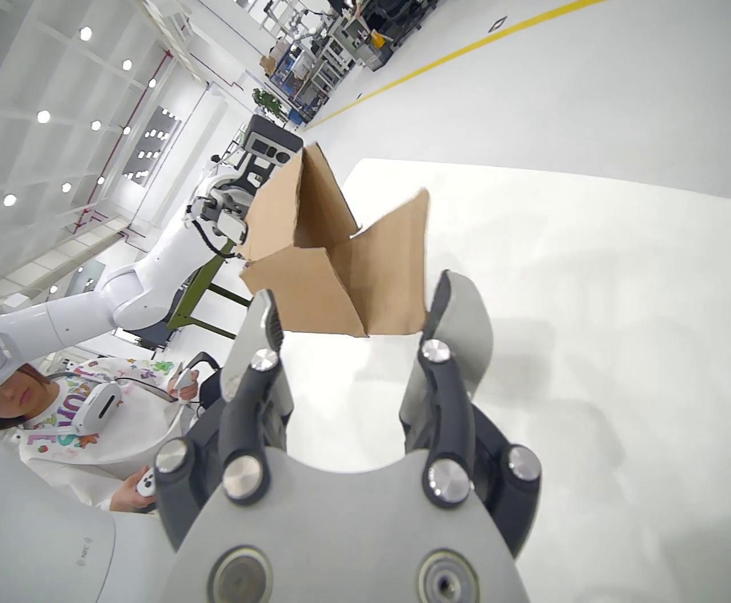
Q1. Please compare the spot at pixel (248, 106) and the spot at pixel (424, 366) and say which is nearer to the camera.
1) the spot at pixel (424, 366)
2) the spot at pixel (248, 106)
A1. 1

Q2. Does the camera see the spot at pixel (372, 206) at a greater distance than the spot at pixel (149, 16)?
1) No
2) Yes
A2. 1

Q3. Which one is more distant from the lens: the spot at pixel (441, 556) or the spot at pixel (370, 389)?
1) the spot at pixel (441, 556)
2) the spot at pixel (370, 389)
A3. 2

